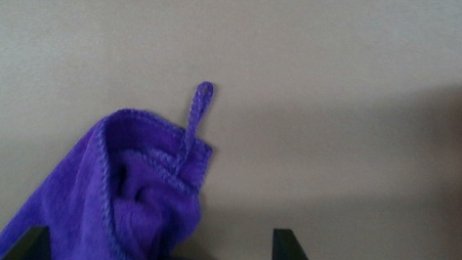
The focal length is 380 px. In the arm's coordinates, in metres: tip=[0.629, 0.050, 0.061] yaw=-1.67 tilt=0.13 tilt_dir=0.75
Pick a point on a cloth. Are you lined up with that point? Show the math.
Cloth: at (116, 204)
Where the gripper would land: (178, 203)
Gap right in the picture ≈ -0.025 m
Gap up in the picture ≈ 0.009 m
Picture right, in the arm's axes = (cos(yaw), sin(yaw)) = (cos(-1.67), sin(-1.67)) = (-0.099, -0.995)
Picture up, in the arm's axes = (-sin(yaw), cos(yaw)) = (0.995, -0.099)
Move = gap right × picture right + gap up × picture up = -0.025 × (-0.099, -0.995) + 0.009 × (0.995, -0.099) = (0.011, 0.024) m
New position = tip + move = (0.629, 0.050) + (0.011, 0.024) = (0.640, 0.074) m
Length of the move = √(0.011² + 0.024²) = 0.026 m
Lined up (within 0.02 m)? 0.026 ≥ 0.02, so no
